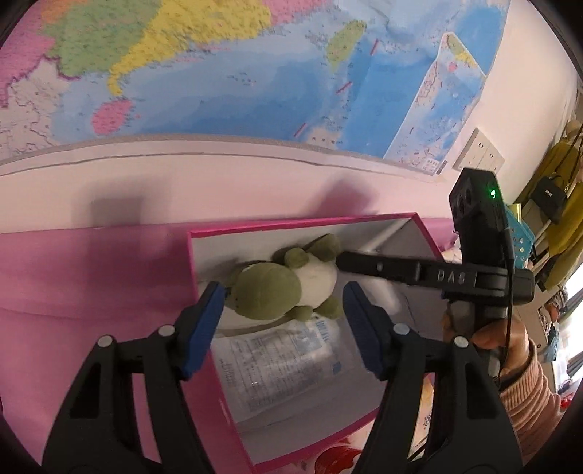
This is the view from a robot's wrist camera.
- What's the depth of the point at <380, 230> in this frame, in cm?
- 26.2 cm
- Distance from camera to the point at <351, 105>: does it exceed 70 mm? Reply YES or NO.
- YES
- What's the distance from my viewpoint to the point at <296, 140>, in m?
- 0.188 m
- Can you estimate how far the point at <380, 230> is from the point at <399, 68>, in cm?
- 19.0 cm
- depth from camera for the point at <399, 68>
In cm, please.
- 14.5 cm
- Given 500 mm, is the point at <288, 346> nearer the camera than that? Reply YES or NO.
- YES
